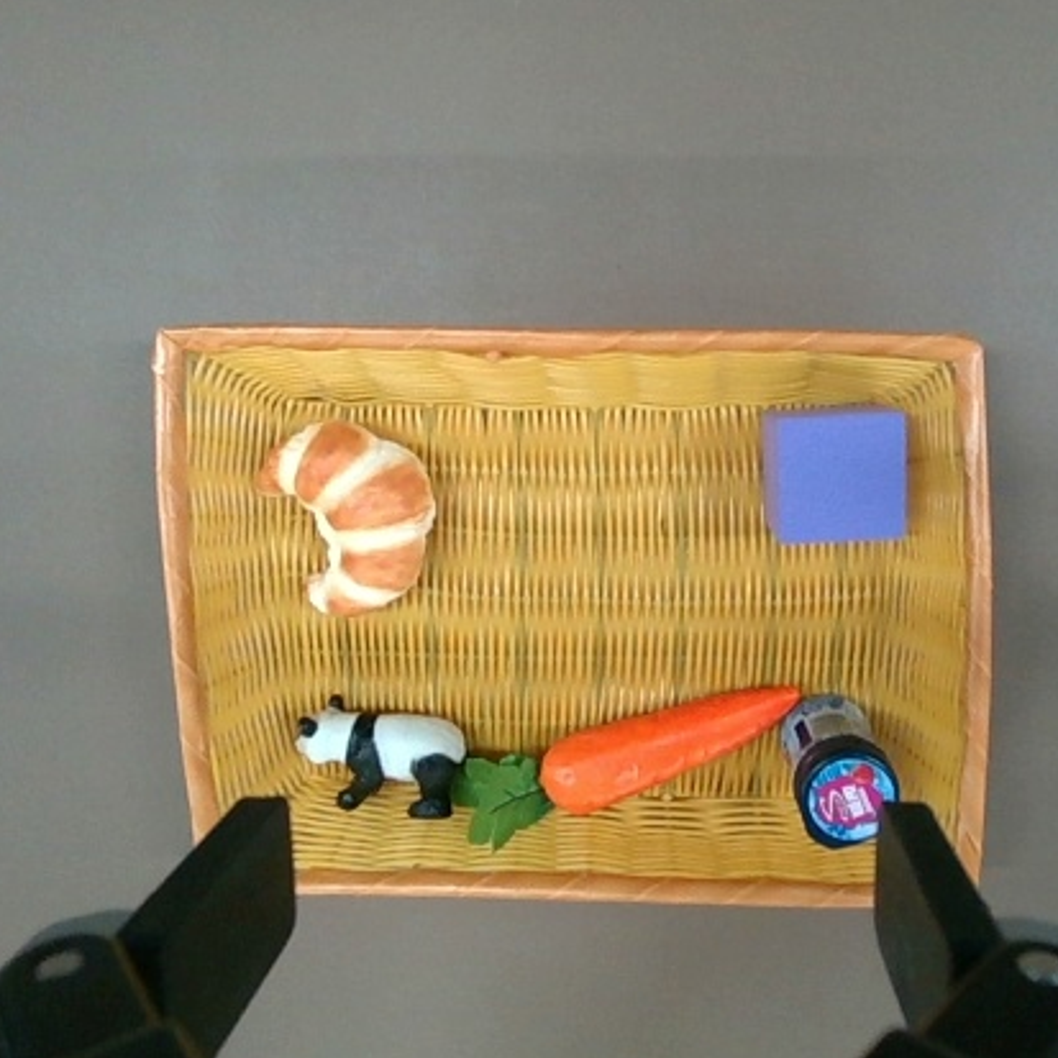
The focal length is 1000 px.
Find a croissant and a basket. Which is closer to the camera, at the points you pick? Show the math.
Croissant: pixel (362, 485), depth: about 48.6 cm
Basket: pixel (605, 577), depth: about 53.8 cm
Comparison: 48.6 < 53.8
Closer: croissant
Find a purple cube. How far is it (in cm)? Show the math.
Location: (833, 462)
Edges: (764, 475), (908, 475)
Span in the image = 908 - 764 = 144 px
True span: about 6.7 cm
Depth = focal length * true span / span in the image = 1000 * 6.7 / 144 = 46.5 cm
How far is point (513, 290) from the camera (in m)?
0.53
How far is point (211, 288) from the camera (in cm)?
53.1
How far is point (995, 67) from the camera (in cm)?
51.5
